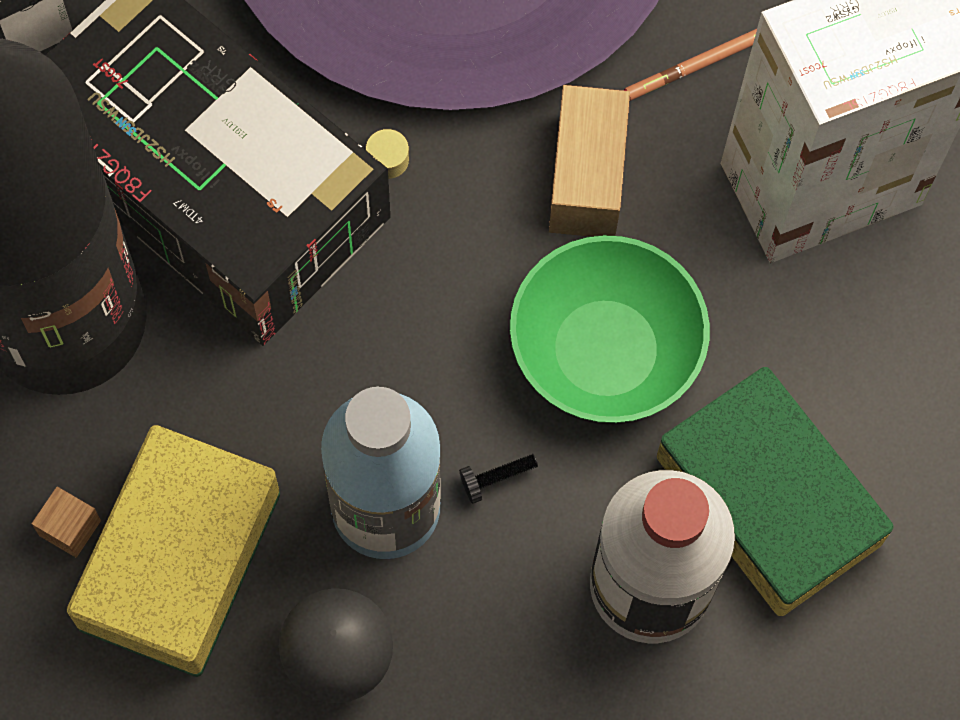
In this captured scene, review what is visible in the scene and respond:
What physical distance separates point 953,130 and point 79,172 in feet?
1.459

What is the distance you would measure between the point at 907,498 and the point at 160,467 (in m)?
0.388

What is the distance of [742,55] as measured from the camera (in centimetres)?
126.4

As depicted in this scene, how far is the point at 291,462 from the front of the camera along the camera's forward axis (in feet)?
3.864

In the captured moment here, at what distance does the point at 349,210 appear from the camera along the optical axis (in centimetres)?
116.2

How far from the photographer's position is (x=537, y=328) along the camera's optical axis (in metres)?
1.192

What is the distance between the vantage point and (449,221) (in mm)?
1226

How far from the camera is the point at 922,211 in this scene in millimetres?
1232

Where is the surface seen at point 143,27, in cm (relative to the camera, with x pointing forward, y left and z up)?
(119.1, 17.9, 17.6)

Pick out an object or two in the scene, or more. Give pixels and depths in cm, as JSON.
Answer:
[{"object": "sponge", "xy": [175, 550], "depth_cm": 112.0}, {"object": "bowl", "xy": [609, 329], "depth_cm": 120.2}]

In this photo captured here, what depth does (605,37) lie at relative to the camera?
124.4 cm

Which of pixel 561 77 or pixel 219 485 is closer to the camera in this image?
pixel 219 485

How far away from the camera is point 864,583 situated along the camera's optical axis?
1.160 metres

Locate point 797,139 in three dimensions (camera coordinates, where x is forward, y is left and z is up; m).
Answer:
(1.098, -0.155, 0.108)

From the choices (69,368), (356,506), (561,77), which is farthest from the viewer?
(561,77)

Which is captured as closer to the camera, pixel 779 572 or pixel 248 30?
pixel 779 572

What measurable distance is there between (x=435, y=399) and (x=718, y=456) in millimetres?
154

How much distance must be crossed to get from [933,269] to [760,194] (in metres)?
0.110
